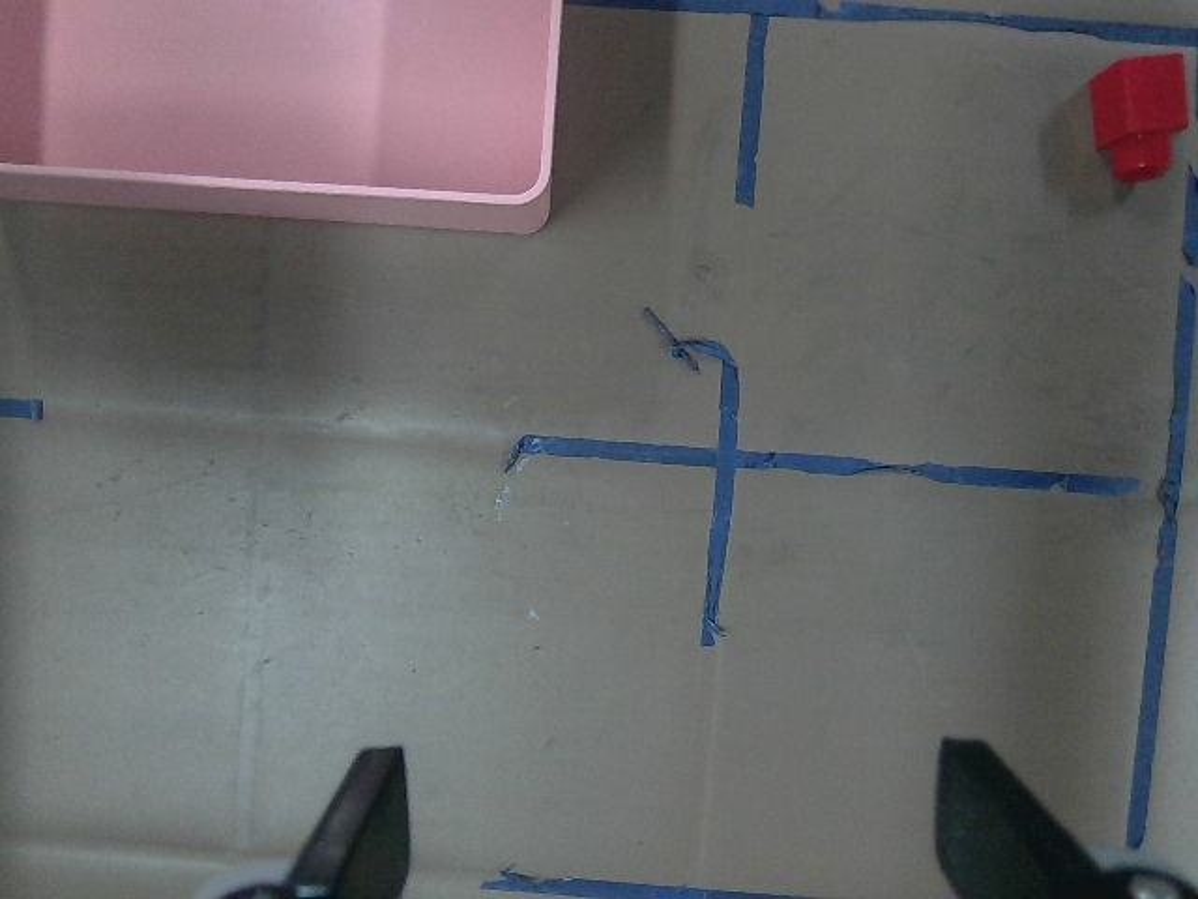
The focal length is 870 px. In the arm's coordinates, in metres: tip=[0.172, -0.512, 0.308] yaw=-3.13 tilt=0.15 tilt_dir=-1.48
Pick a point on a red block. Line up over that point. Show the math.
Red block: at (1140, 113)
Where the gripper would land: (636, 580)
Error right in the picture ≈ 0.255 m
Error up in the picture ≈ 0.229 m
Picture right, in the arm's axes = (cos(yaw), sin(yaw)) = (cos(-3.13), sin(-3.13)) = (-1.000, -0.012)
Picture up, in the arm's axes = (-sin(yaw), cos(yaw)) = (0.012, -1.000)
Move = error right · picture right + error up · picture up = 0.255 · (-1.000, -0.012) + 0.229 · (0.012, -1.000) = (-0.252, -0.232) m
Target = tip + move = (0.172, -0.512) + (-0.252, -0.232) = (-0.080, -0.744) m
Distance to move = √((-0.252)² + (-0.232)²) = 0.343 m
Already lined up (within 0.02 m)? 0.343 ≥ 0.02, so no
